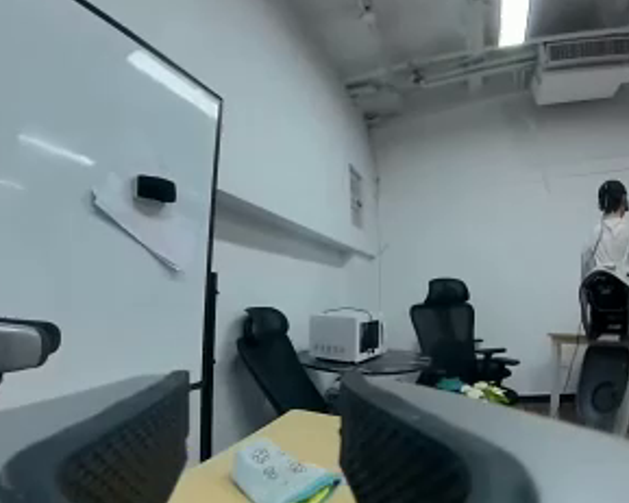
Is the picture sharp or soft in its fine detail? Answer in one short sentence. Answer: The picture is rather soft, with little fine detail.
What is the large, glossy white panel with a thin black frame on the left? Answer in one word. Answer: Whiteboard
Depth to the surface at (x=473, y=371), please. Answer: about 224cm
Give me the range from the camera to the surface at (x=216, y=469). Answer: about 60cm
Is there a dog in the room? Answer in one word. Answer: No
